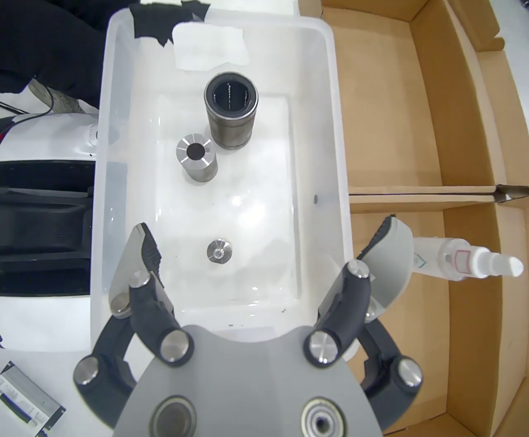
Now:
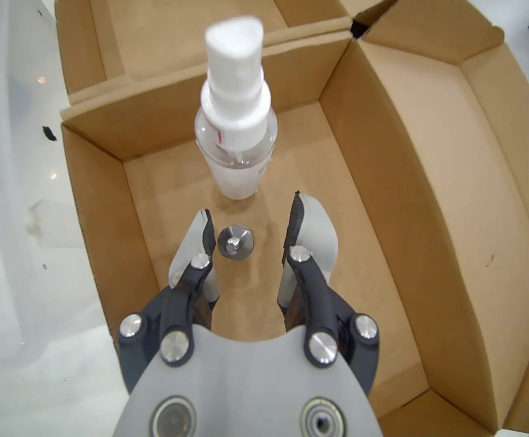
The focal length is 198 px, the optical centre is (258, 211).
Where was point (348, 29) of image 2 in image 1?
[491, 193]
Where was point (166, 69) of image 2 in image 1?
[403, 192]
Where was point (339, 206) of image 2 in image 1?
[434, 285]
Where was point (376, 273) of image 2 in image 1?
[441, 334]
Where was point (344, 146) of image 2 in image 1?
hidden
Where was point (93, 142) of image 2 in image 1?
hidden
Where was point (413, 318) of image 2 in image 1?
[452, 366]
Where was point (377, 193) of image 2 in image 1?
[463, 287]
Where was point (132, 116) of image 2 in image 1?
[364, 206]
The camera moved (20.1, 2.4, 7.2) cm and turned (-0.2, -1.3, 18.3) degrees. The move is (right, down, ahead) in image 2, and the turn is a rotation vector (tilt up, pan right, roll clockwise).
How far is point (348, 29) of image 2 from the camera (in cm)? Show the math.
In image 1: (491, 193)
Lens distortion: too large to triangulate
Estimated depth ≈ 13.6 cm
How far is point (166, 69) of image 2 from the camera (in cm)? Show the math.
In image 1: (403, 192)
Lens distortion: too large to triangulate
Estimated depth ≈ 12.4 cm
